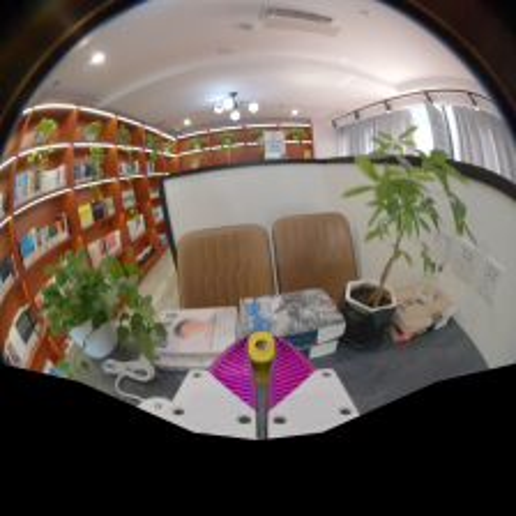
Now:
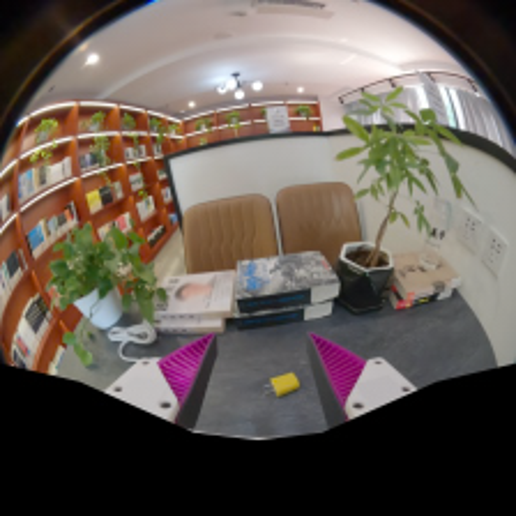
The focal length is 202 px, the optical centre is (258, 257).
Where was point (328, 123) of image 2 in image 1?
[320, 147]
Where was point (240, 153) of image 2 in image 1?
[236, 178]
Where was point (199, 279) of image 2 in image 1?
[199, 316]
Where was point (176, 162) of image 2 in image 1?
[170, 184]
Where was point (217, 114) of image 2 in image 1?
[211, 133]
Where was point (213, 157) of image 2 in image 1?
[208, 181]
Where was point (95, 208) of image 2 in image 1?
[86, 223]
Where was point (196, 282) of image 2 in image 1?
[196, 318]
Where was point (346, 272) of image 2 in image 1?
[352, 312]
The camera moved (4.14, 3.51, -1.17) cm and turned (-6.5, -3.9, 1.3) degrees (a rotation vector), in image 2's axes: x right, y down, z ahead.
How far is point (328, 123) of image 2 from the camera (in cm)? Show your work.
Match in image 1: (320, 147)
Lens distortion: too large to triangulate
Depth: about 364.1 cm
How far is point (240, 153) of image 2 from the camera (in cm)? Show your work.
Match in image 1: (236, 178)
Lens distortion: too large to triangulate
Depth: about 122.5 cm
